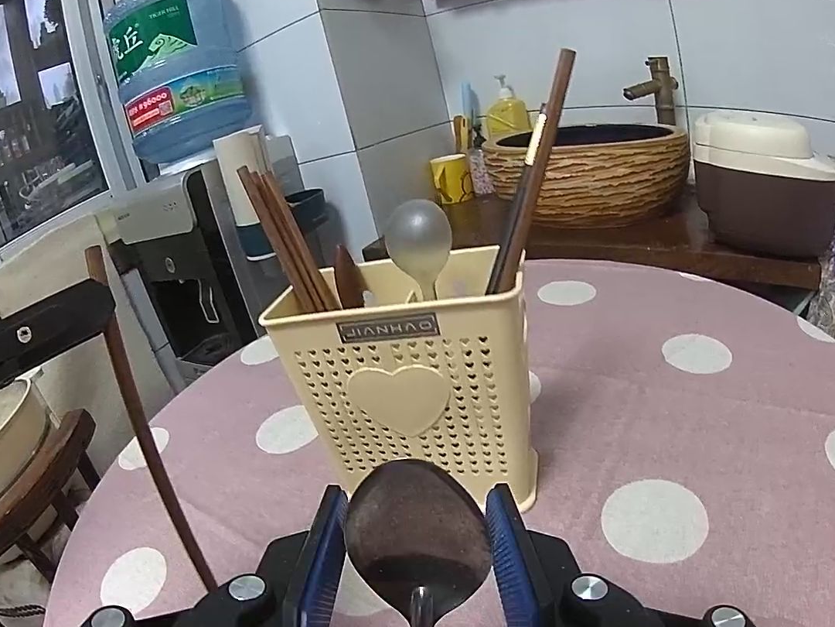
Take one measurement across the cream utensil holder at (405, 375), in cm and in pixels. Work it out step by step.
True span ≈ 13.1 cm
Opposite edges: (297, 394), (527, 376)
Span in the image = √((527 − 297)² + (394 − 376)²) = 231 px
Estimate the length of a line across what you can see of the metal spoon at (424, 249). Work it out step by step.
True span ≈ 3.5 cm
Opposite edges: (384, 237), (449, 257)
Span in the image = √((449 − 384)² + (257 − 237)²) = 68 px
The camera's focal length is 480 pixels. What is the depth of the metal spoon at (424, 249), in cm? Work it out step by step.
Depth = focal length × true span / span in the image = 480 × 3.5 / 68 = 24.7 cm
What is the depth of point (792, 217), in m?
0.45
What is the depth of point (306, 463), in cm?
38.3
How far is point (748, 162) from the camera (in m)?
0.44
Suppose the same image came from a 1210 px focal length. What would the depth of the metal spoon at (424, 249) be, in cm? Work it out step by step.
Depth = focal length × true span / span in the image = 1210 × 3.5 / 68 = 62.3 cm
